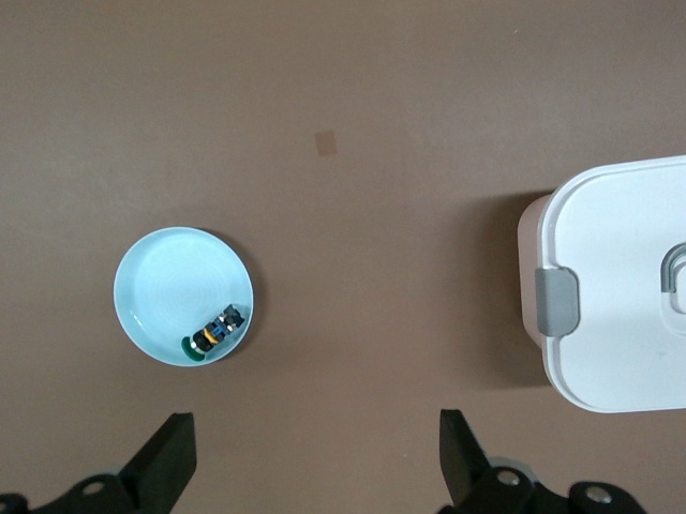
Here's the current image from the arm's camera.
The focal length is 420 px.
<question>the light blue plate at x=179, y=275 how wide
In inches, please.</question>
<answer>About 7.2 inches</answer>
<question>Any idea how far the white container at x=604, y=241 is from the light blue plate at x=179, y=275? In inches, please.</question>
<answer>About 19.3 inches</answer>
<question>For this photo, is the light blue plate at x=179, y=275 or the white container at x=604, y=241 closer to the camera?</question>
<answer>The white container</answer>
